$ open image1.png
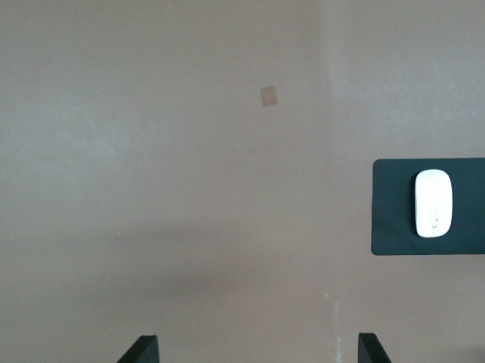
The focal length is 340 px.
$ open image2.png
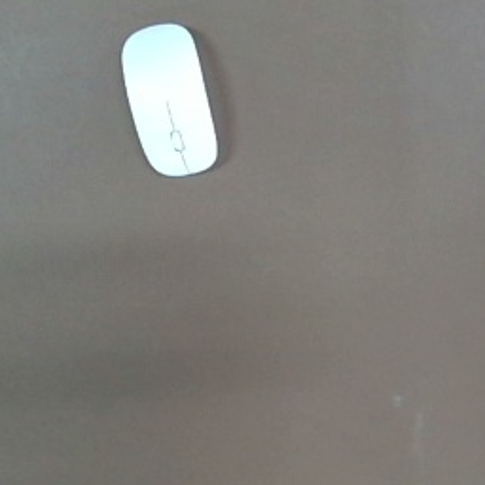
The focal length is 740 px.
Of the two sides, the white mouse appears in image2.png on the left.
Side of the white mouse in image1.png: right.
